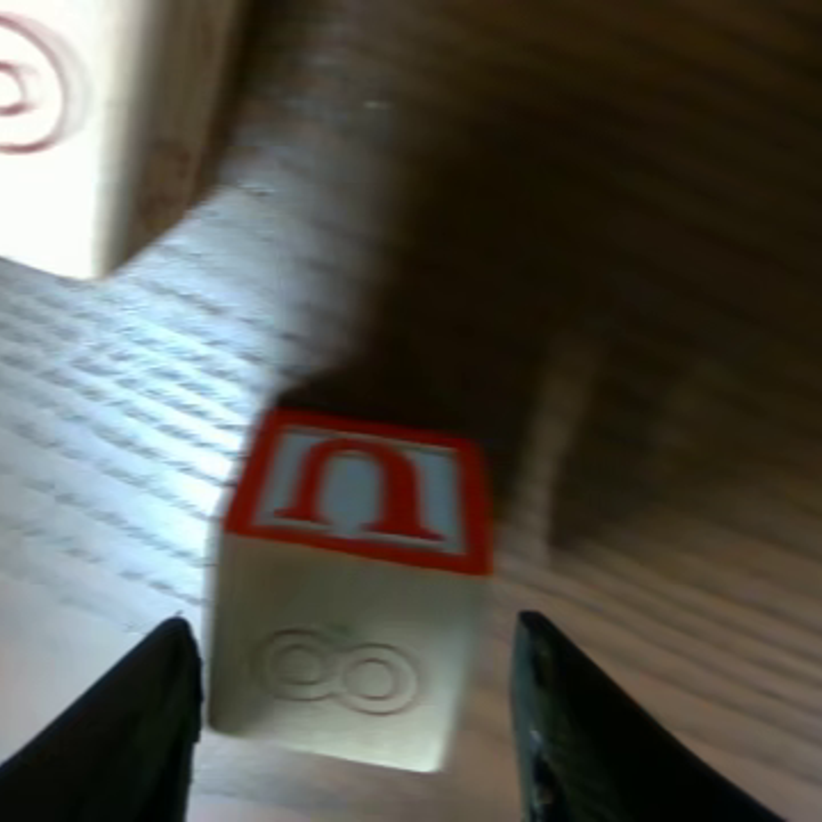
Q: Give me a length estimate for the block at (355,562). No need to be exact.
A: It measures roughly 4 cm.
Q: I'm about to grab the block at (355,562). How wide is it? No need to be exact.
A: Close to 3 cm.
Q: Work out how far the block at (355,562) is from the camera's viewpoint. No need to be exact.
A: The depth is 8 cm.
